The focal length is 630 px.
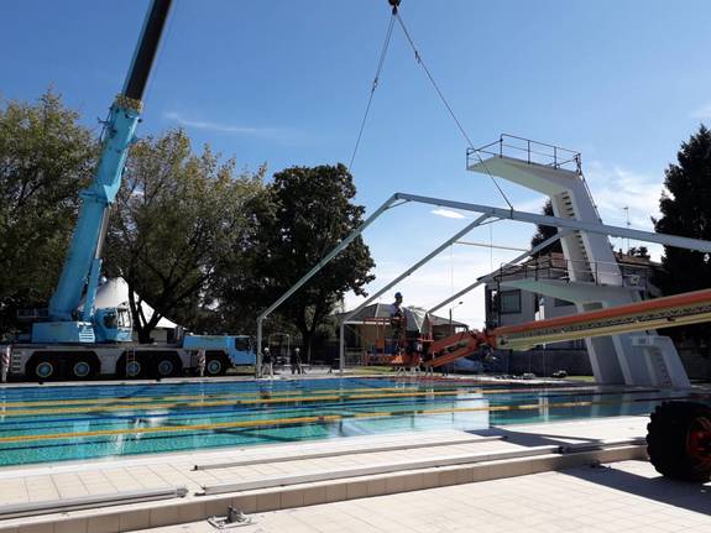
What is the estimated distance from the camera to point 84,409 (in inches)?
595

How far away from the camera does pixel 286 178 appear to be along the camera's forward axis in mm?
45662

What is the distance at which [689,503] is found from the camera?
661 cm

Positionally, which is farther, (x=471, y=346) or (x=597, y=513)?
(x=471, y=346)

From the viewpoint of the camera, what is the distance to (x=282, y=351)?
185 ft

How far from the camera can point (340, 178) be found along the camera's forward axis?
46.5 metres

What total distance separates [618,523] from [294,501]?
308cm

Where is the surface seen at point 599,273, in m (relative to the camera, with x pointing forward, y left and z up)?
(25.51, -9.84, -0.30)

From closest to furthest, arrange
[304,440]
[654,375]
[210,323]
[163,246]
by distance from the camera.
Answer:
1. [304,440]
2. [654,375]
3. [163,246]
4. [210,323]

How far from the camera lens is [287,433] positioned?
1126cm

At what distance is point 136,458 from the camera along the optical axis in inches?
330

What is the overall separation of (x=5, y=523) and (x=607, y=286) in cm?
2415

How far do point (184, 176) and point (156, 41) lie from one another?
41.6ft

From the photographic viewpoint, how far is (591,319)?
10.2 metres

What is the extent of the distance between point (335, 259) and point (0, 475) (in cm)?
3793

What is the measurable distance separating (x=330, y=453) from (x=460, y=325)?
4708cm

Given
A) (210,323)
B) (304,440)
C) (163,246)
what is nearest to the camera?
(304,440)

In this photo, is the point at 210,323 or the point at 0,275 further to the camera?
the point at 210,323

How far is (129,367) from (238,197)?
41.2 ft

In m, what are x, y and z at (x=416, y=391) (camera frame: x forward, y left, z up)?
(22.40, -2.15, -4.43)

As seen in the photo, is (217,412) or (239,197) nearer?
(217,412)

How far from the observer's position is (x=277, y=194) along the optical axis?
43.9 meters

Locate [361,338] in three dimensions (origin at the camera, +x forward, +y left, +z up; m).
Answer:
(50.78, -0.50, -5.77)
